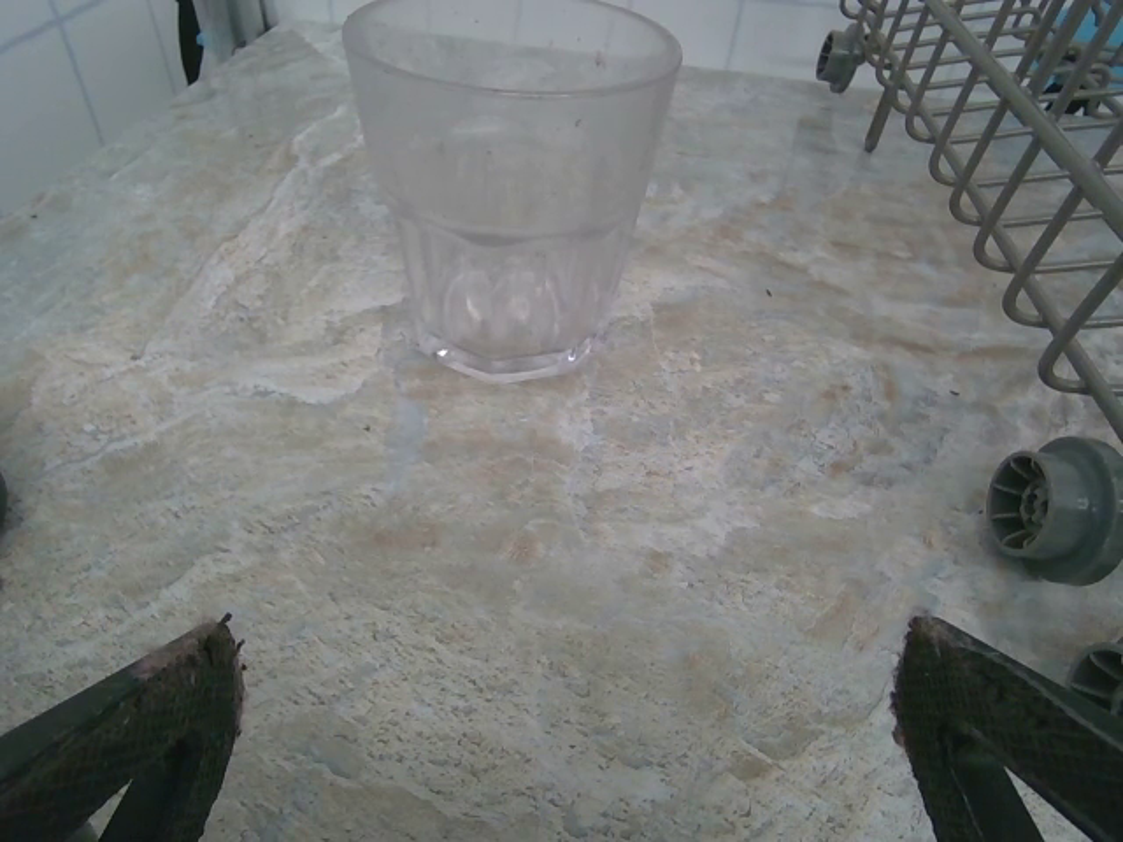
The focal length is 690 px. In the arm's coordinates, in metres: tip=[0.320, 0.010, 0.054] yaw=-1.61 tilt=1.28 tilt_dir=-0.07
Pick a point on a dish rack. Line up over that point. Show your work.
Dish rack: at (1004, 83)
Spot straight below the gripper: (543, 787)
Error right in the picture: about 0.130 m
Error up in the picture: about 0.172 m
Picture right, in the arm's axes = (cos(yaw), sin(yaw)) = (cos(-1.61), sin(-1.61)) = (-0.039, -0.999)
Picture up, in the arm's axes = (-sin(yaw), cos(yaw)) = (0.999, -0.039)
Move = error right * picture right + error up * picture up = 0.130 * (-0.039, -0.999) + 0.172 * (0.999, -0.039) = (0.167, -0.137) m
Target = tip + move = (0.320, 0.010) + (0.167, -0.137) = (0.487, -0.127) m
Distance to move = sqrt(0.167^2 + (-0.137)^2) = 0.216 m
Lined up already (within 0.02 m)? 0.216 >= 0.02, so no
